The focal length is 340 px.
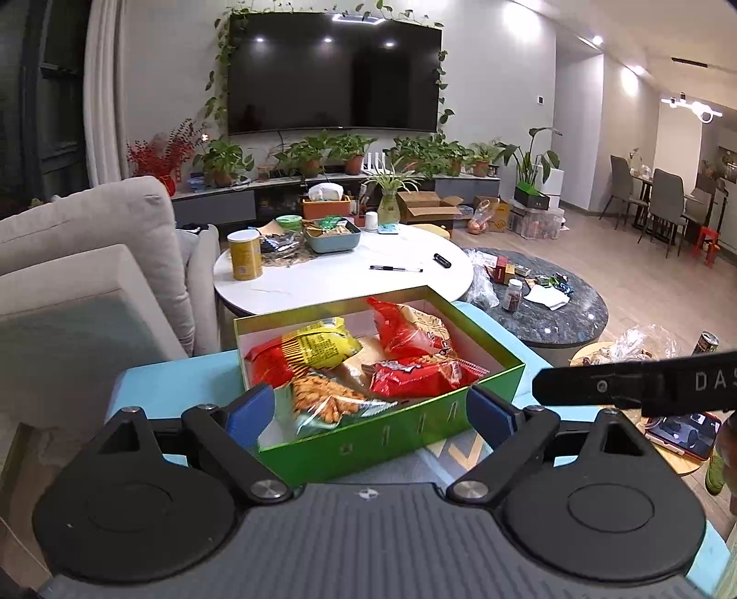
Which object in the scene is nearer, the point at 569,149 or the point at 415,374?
the point at 415,374

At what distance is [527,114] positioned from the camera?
269.0 centimetres

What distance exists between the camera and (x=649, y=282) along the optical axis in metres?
2.059

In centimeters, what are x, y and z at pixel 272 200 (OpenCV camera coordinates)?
(-64.6, -73.4, 220.2)

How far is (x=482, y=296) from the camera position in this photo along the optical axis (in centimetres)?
88.5

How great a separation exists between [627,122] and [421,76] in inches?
125.72

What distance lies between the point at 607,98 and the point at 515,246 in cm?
276.4

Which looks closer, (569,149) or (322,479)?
(322,479)

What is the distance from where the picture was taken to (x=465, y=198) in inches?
103.75

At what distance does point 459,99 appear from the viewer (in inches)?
94.64

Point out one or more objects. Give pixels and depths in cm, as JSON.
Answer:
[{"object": "green box", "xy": [392, 433], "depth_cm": 29.0}, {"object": "white round table", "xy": [341, 281], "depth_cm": 86.4}, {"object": "grey sofa", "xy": [83, 286], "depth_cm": 30.0}, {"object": "yellow-and-red bag", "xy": [318, 350], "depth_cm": 37.2}, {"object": "dark marble table", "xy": [558, 314], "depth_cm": 90.6}, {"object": "yellow can", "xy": [245, 256], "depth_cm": 83.1}]

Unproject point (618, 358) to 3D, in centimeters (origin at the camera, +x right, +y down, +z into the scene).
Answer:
(46.0, 9.2, 50.7)

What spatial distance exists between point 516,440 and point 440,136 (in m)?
2.860

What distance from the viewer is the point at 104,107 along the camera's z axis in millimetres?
1321

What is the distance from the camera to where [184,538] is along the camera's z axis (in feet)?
0.138

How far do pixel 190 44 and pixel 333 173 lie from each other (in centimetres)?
144.7

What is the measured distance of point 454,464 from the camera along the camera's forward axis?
0.306 m
